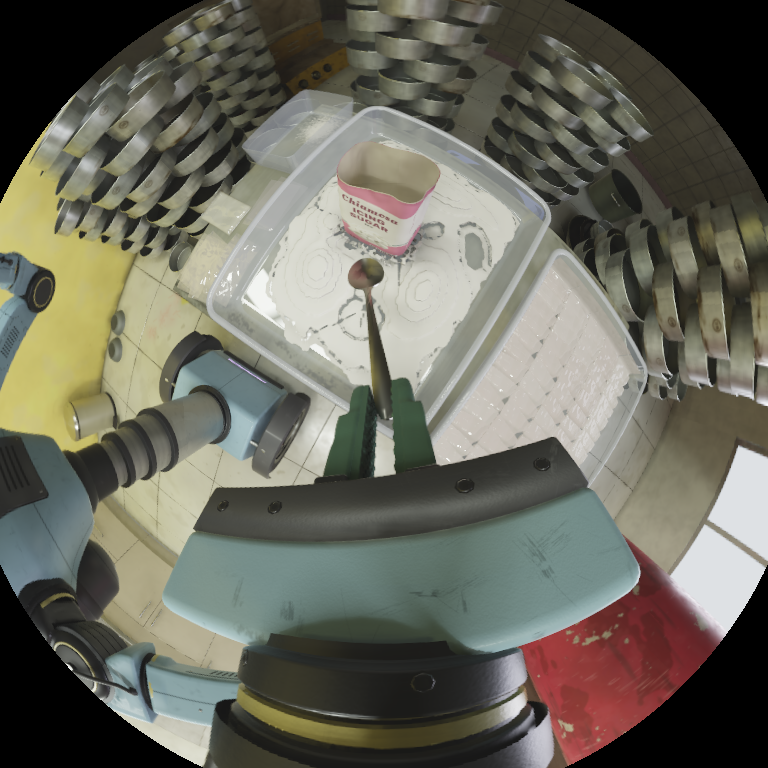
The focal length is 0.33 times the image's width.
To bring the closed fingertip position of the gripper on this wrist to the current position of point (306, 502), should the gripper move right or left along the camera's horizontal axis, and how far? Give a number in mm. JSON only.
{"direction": "left", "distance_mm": 21}

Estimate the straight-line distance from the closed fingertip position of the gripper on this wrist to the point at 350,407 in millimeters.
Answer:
29

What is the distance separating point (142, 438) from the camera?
1.160ft

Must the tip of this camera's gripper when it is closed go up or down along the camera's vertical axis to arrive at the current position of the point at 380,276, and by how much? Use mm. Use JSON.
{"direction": "up", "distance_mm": 98}

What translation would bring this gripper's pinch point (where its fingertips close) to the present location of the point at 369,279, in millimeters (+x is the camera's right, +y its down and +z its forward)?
(-13, -98, 58)

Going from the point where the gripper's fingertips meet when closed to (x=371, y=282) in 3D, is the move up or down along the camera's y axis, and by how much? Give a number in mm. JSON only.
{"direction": "up", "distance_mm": 94}

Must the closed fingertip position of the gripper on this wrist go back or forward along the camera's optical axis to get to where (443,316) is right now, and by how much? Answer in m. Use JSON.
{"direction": "forward", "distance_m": 0.182}

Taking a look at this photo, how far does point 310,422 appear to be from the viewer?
42.44 inches

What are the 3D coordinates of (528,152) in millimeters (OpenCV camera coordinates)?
(493, -790, 513)

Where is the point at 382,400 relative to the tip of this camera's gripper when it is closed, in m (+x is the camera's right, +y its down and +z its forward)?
(-0.001, 0.002, -0.002)

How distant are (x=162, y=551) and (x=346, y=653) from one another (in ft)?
7.96

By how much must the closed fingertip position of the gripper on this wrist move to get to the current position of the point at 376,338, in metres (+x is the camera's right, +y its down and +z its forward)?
(-0.005, -0.037, 0.012)

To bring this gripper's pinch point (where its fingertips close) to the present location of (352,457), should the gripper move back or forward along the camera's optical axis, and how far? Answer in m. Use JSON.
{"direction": "back", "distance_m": 0.059}

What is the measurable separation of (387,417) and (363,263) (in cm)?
14.8

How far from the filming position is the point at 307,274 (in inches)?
12.30

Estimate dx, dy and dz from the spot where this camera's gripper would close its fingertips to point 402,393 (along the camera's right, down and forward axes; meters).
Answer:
(0.009, -0.003, -0.024)

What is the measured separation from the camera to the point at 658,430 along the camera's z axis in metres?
1.21

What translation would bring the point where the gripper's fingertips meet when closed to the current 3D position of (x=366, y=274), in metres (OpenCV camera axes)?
(-0.016, -0.105, 0.061)

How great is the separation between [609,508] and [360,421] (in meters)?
2.34

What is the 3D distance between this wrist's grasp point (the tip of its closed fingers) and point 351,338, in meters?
0.20
